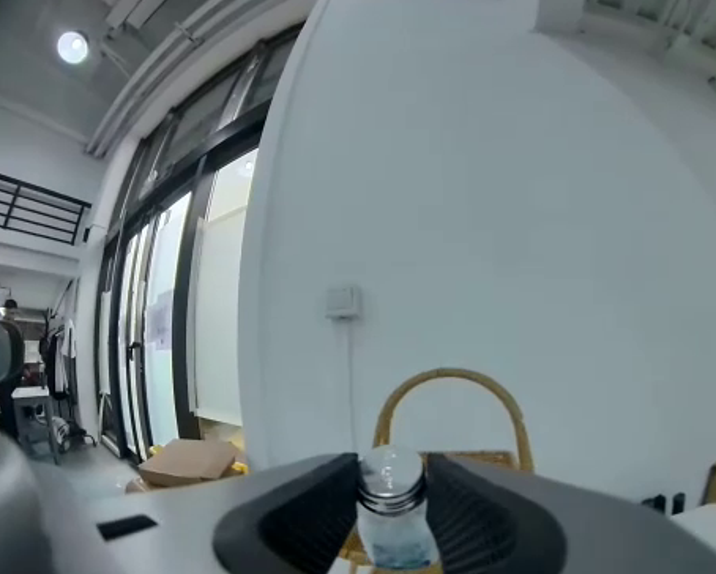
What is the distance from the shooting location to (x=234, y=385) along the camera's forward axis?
1162mm

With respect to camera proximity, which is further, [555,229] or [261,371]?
[261,371]

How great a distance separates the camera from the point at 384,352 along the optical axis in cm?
54.9

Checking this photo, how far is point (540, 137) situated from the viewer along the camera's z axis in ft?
1.702

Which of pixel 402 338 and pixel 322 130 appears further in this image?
pixel 322 130

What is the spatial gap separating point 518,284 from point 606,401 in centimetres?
34.6

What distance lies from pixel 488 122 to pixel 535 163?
0.193 meters

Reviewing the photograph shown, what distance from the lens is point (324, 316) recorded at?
2.084 ft

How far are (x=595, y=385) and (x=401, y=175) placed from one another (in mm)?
717

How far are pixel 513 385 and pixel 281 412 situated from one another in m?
0.618

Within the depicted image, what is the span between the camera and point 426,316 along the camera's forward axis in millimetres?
530

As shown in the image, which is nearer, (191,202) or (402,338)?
(402,338)

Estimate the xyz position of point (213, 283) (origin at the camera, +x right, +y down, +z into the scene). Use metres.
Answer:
(-0.878, -0.048, 1.393)

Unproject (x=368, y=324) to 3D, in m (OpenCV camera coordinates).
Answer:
(0.024, 0.091, 0.582)

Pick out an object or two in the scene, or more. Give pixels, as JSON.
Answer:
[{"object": "small clear glass shaker", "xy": [398, 524]}]

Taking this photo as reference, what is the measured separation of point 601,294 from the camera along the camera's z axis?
0.379m

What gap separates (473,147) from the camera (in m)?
0.585

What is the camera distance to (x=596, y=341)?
1.183 feet
